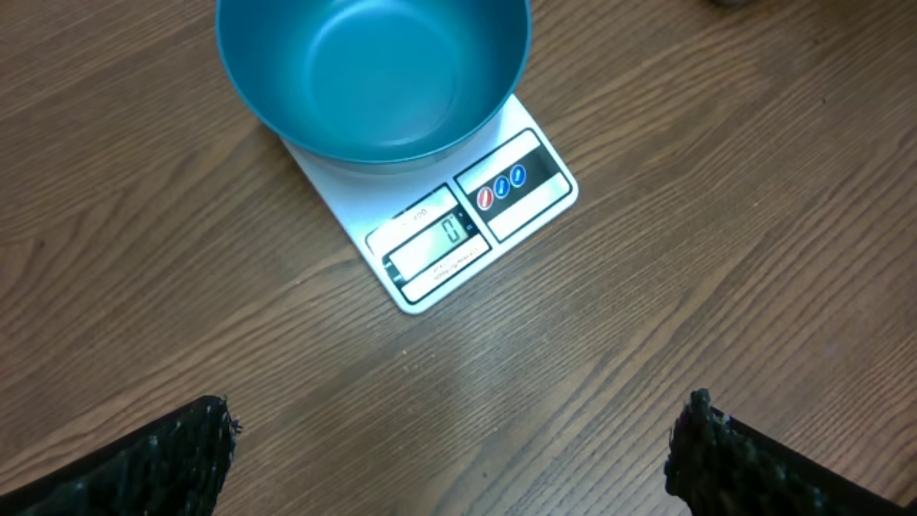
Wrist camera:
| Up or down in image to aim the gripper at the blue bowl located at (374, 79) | up |
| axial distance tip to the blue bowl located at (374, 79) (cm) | 25.9 |
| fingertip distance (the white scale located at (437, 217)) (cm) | 22.8 |
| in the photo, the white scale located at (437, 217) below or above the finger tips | above |
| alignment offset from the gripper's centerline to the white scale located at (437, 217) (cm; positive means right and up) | [-1.5, -4.0] |
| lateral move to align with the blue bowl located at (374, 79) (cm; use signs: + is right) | -5.7 |
